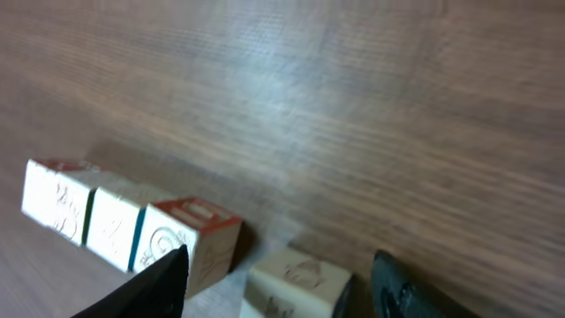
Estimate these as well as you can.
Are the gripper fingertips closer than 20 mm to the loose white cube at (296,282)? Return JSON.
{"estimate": true}

